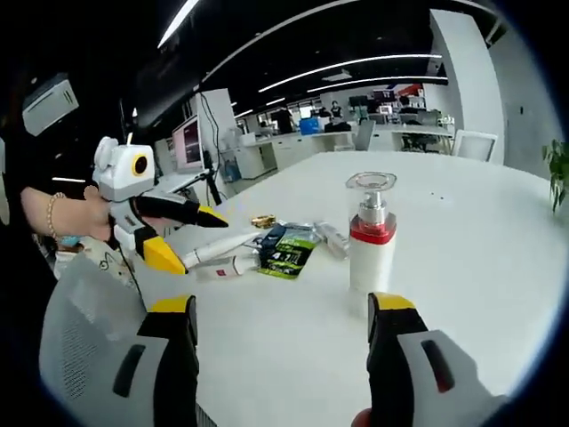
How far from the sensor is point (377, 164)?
0.721 m

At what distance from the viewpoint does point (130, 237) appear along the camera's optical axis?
14.3cm

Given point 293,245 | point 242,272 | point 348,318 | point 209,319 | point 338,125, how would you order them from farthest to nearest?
point 338,125 → point 293,245 → point 242,272 → point 209,319 → point 348,318

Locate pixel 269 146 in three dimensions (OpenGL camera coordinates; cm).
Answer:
(-25.8, 141.9, -376.1)

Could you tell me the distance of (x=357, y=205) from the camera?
5.78 inches

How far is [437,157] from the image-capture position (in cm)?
66.6

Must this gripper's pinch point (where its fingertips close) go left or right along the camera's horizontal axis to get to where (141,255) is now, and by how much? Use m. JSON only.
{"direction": "left", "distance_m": 0.152}

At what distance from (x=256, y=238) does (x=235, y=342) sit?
0.245 metres

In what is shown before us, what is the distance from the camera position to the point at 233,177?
406.0 cm

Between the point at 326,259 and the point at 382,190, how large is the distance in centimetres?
20.6

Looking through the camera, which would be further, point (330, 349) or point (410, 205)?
point (410, 205)

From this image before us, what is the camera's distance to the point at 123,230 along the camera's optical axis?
142 millimetres

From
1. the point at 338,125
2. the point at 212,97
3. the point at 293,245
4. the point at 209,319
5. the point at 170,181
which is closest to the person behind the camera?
the point at 209,319

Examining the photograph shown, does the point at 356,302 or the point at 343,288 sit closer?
the point at 356,302

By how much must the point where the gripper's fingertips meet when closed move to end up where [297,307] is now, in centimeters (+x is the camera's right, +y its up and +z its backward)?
(1.0, -7.2, -10.7)

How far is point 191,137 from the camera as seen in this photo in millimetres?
690

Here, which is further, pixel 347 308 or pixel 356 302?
pixel 347 308

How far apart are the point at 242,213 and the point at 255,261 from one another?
0.286 m

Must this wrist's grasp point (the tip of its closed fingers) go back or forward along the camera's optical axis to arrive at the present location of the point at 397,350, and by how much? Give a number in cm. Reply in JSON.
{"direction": "back", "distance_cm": 8.0}

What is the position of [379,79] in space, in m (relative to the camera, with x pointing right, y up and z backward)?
(2.997, 4.154, -4.119)

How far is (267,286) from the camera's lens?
282 mm

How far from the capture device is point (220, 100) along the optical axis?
4.111 m

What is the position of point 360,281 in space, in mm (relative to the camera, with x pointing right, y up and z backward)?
(77, -67, -166)

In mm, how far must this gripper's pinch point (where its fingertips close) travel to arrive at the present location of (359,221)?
76

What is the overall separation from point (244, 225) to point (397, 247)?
0.372 metres

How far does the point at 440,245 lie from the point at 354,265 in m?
0.224

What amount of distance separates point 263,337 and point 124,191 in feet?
0.808
